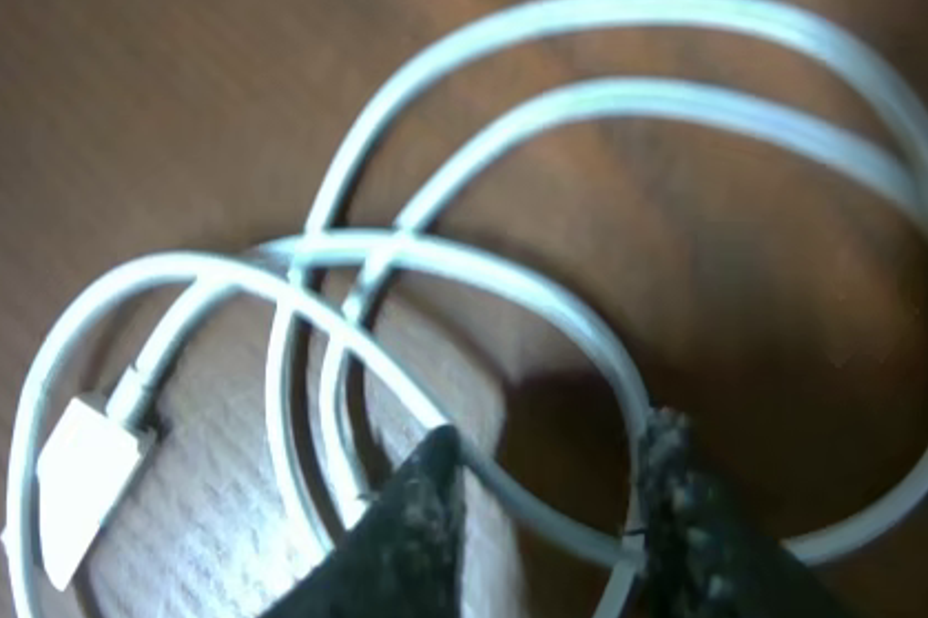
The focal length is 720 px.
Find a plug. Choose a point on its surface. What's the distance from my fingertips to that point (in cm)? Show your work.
Where the fingertips would meet: pixel (534, 504), depth: about 9.5 cm
Plug: pixel (96, 452), depth: about 11.7 cm
Forward = object depth - fingertip depth = 11.7 - 9.5 = 2.2 cm
Right of the fingertips: about -7.2 cm
Down from the fingertips: about 0.0 cm
Distance = sqrt(forward^2 + right^2 + down^2) = sqrt(2.2^2 + (-7.2)^2 + 0.0^2) = 7.5 cm
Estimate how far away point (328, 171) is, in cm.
11.8
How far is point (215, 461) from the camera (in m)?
0.115
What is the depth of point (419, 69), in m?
0.119
